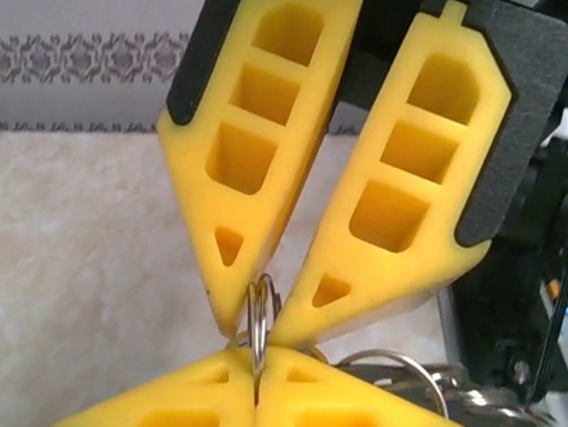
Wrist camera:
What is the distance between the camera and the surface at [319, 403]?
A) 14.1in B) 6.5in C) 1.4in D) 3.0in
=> D
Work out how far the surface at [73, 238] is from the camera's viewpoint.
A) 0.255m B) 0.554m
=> B
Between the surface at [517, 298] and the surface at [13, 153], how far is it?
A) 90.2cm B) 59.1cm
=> B
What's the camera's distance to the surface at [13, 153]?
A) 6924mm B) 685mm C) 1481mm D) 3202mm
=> B
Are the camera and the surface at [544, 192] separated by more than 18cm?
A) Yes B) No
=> A
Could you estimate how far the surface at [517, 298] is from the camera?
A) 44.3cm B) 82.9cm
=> A
